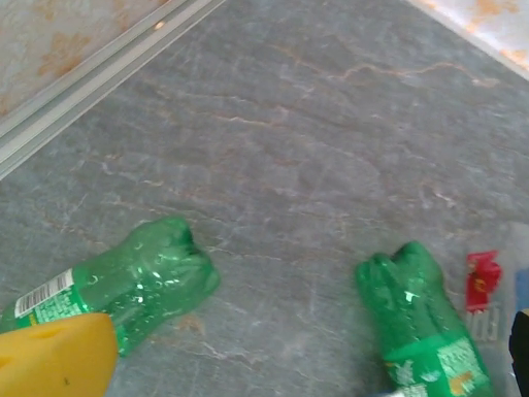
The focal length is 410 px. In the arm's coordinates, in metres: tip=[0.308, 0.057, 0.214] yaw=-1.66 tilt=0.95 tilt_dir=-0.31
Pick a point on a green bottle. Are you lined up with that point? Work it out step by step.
Green bottle: at (134, 279)
Going straight down, the gripper lands at: (224, 366)
Error right in the image ≈ -0.059 m
Error up in the image ≈ 0.041 m
Image right, in the arm's axes = (cos(yaw), sin(yaw)) = (cos(-1.66), sin(-1.66)) = (-0.089, -0.996)
Image up, in the arm's axes = (-sin(yaw), cos(yaw)) = (0.996, -0.089)
Move = error right · image right + error up · image up = -0.059 · (-0.089, -0.996) + 0.041 · (0.996, -0.089) = (0.046, 0.055) m
New position = tip + move = (0.308, 0.057) + (0.046, 0.055) = (0.354, 0.112) m
Length of the move = √(0.046² + 0.055²) = 0.072 m
Lined up (within 0.02 m)? 0.072 ≥ 0.02, so no
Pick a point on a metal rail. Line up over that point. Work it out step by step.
Metal rail: at (125, 47)
Going straight down, the gripper lands at: (224, 366)
Error right in the image ≈ -0.115 m
Error up in the image ≈ 0.276 m
Image right, in the arm's axes = (cos(yaw), sin(yaw)) = (cos(-1.66), sin(-1.66)) = (-0.089, -0.996)
Image up, in the arm's axes = (-sin(yaw), cos(yaw)) = (0.996, -0.089)
Move = error right · image right + error up · image up = -0.115 · (-0.089, -0.996) + 0.276 · (0.996, -0.089) = (0.285, 0.090) m
New position = tip + move = (0.308, 0.057) + (0.285, 0.090) = (0.593, 0.147) m
Length of the move = √(0.285² + 0.090²) = 0.299 m
Lined up to begin with (within 0.02 m)? 0.299 ≥ 0.02, so no
